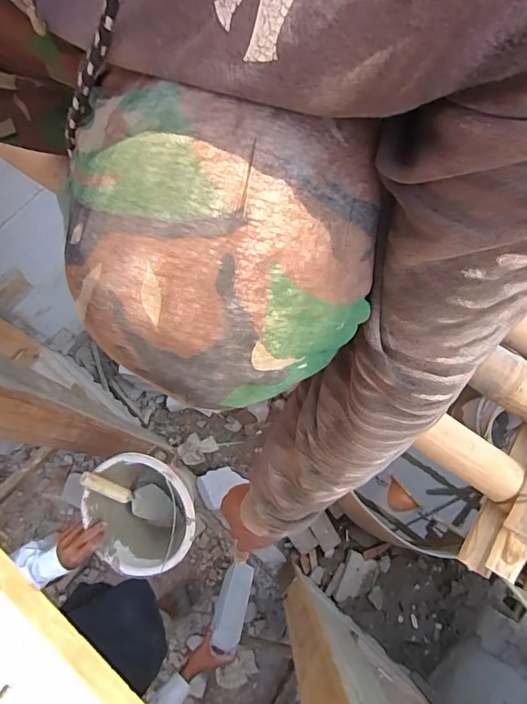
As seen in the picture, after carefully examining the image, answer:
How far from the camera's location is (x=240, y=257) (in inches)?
7.53

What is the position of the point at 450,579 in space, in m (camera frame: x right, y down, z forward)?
(0.981, 1.194, 2.480)

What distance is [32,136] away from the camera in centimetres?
59.3

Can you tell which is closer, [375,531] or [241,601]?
[241,601]

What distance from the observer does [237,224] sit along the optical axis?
19.1 centimetres

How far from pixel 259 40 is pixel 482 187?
0.105m

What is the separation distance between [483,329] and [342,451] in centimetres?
13.9

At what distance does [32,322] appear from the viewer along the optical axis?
7.290 ft

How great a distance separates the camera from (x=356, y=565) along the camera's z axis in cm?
247.6

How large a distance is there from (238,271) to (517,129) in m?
0.110

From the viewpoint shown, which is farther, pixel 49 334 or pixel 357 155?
pixel 49 334

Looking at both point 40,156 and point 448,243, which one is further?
point 40,156

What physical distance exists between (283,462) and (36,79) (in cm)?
41.8

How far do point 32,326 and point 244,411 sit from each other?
119.8cm

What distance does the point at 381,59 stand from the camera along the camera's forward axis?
6.50 inches

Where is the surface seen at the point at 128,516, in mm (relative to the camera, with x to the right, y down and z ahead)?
(-321, 391, 1122)

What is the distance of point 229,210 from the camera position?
19.1 cm

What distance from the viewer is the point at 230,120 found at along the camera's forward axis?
0.667 feet

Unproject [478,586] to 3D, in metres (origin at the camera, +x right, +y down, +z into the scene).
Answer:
(1.101, 1.204, 2.424)

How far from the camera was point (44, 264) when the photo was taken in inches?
78.52

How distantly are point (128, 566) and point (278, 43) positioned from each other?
41.59 inches

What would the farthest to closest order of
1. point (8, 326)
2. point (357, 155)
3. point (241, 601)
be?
point (8, 326), point (241, 601), point (357, 155)

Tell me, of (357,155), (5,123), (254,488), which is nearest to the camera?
(357,155)
